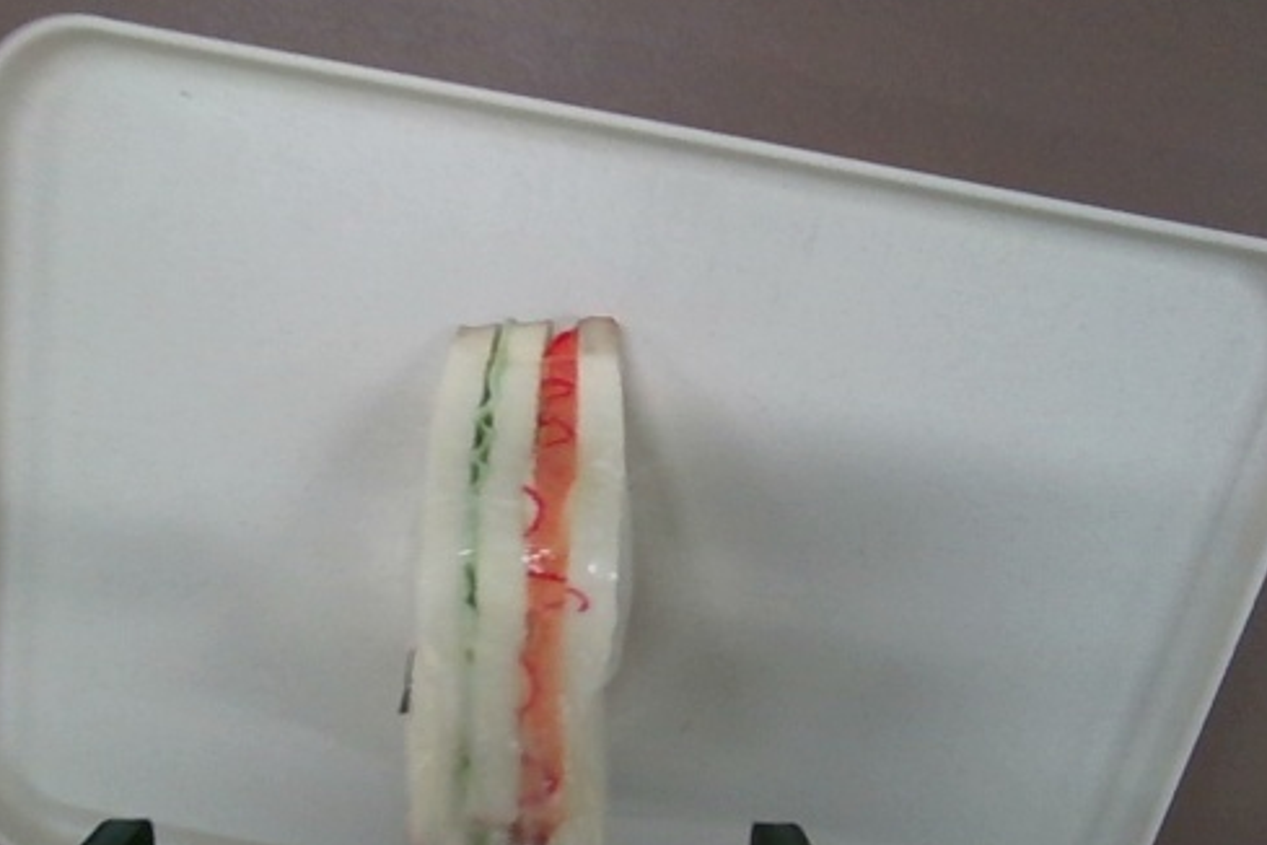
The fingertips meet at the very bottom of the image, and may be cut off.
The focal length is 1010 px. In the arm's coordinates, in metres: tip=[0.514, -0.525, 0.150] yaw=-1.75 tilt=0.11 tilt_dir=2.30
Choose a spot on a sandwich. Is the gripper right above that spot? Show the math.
Sandwich: pixel (524, 607)
Spot straight below the gripper: (496, 690)
Offset right in the picture ≈ 0.005 m
Offset up in the picture ≈ 0.016 m
Picture right, in the arm's axes = (cos(yaw), sin(yaw)) = (cos(-1.75), sin(-1.75)) = (-0.178, -0.984)
Picture up, in the arm's axes = (-sin(yaw), cos(yaw)) = (0.984, -0.178)
Move = offset right × picture right + offset up × picture up = 0.005 × (-0.178, -0.984) + 0.016 × (0.984, -0.178) = (0.015, -0.008) m
New position = tip + move = (0.514, -0.525) + (0.015, -0.008) = (0.529, -0.533) m
Distance to move = √(0.015² + (-0.008)²) = 0.017 m
Lined up (within 0.02 m)? 0.017 < 0.02, so yes
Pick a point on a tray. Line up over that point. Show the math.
Tray: pixel (947, 504)
Spot straight below the gripper: (496, 690)
Offset right in the picture ≈ 0.124 m
Offset up in the picture ≈ 0.019 m
Picture right, in the arm's axes = (cos(yaw), sin(yaw)) = (cos(-1.75), sin(-1.75)) = (-0.178, -0.984)
Picture up, in the arm's axes = (-sin(yaw), cos(yaw)) = (0.984, -0.178)
Move = offset right × picture right + offset up × picture up = 0.124 × (-0.178, -0.984) + 0.019 × (0.984, -0.178) = (-0.003, -0.125) m
New position = tip + move = (0.514, -0.525) + (-0.003, -0.125) = (0.511, -0.650) m
Distance to move = √((-0.003)² + (-0.125)²) = 0.125 m
Already lined up (within 0.02 m)? 0.125 ≥ 0.02, so no
